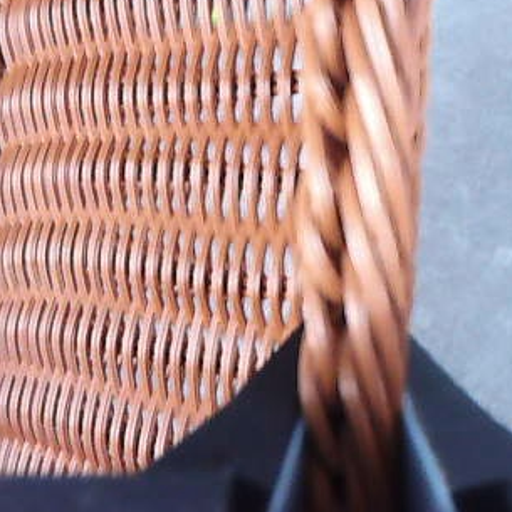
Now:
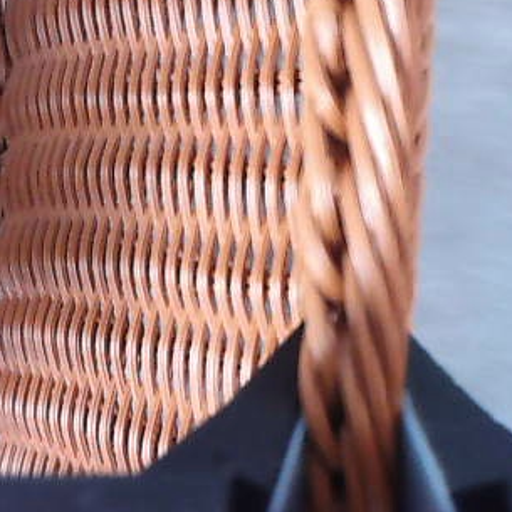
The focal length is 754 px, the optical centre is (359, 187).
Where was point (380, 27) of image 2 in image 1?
moved
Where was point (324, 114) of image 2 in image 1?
moved
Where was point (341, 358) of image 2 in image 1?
moved
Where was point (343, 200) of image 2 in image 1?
moved
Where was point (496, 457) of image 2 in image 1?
on the gripper
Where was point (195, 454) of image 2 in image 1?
on the gripper
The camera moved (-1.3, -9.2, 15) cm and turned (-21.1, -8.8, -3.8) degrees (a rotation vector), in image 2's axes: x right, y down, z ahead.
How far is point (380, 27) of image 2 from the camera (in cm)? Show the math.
Same point in image 1: it moved, so can't triangulate
Depth by eye ≈ 8.8 cm
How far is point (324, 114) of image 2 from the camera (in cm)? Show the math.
Same point in image 1: it moved, so can't triangulate
Depth by eye ≈ 9.0 cm
